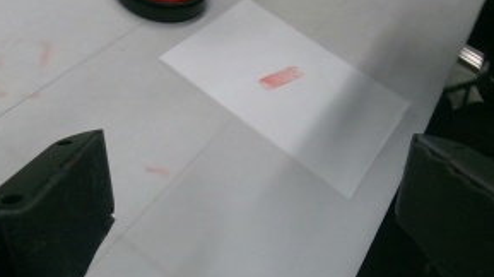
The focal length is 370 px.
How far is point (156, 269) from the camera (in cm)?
17.5
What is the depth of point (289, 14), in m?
0.29
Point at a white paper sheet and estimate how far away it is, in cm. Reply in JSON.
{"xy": [306, 100], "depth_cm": 25.1}
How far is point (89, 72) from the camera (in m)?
0.22
